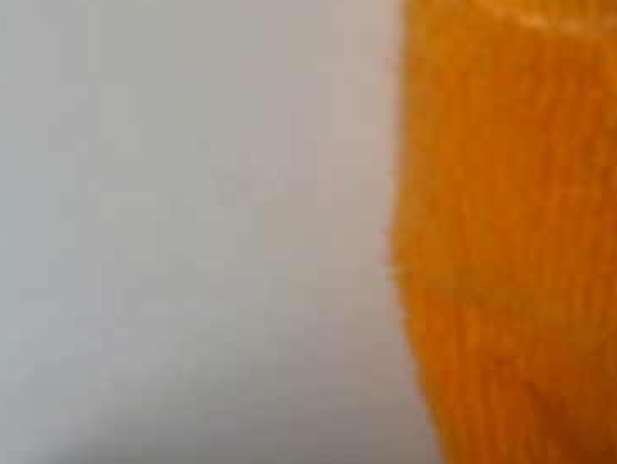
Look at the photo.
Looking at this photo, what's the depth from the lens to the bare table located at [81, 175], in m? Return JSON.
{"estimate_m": 0.120}
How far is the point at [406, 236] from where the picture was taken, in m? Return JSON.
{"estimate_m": 0.117}
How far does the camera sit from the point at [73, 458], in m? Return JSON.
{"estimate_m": 0.123}
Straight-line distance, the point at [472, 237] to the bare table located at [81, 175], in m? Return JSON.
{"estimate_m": 0.046}
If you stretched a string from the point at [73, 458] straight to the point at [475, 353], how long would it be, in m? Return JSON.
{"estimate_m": 0.050}
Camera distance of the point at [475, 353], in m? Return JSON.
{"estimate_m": 0.111}
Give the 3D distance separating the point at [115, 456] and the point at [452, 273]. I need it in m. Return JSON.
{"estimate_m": 0.046}
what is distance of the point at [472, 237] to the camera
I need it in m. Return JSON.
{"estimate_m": 0.108}
